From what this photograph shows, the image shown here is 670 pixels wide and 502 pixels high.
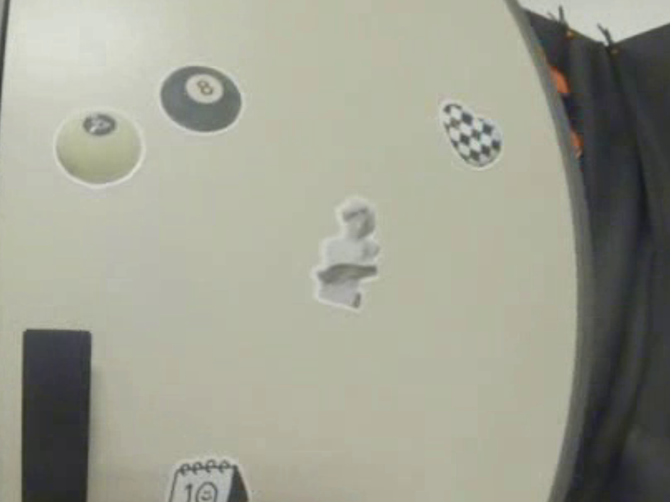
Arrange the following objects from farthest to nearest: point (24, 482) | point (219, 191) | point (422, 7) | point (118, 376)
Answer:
point (422, 7), point (219, 191), point (118, 376), point (24, 482)

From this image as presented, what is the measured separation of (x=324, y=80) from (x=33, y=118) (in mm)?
154

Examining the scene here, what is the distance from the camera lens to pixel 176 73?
261 mm

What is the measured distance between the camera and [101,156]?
0.239m

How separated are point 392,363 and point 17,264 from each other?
0.193 m

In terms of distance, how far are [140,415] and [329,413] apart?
94 millimetres

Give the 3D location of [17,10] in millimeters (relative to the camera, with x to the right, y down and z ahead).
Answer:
(-154, -165, 242)

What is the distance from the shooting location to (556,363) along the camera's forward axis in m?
0.325

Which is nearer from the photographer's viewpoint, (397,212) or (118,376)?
(118,376)

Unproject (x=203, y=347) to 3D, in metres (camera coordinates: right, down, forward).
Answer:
(-0.060, 0.051, 0.241)

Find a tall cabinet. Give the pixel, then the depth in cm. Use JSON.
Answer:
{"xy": [279, 219], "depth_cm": 26.4}

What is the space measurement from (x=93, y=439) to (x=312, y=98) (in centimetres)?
22.8

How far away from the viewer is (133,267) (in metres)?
0.235

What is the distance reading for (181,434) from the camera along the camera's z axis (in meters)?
0.232

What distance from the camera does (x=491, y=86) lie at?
0.340 m

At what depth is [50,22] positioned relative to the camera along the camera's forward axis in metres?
0.246

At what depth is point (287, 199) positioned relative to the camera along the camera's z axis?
26.8 centimetres

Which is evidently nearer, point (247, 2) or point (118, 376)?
point (118, 376)
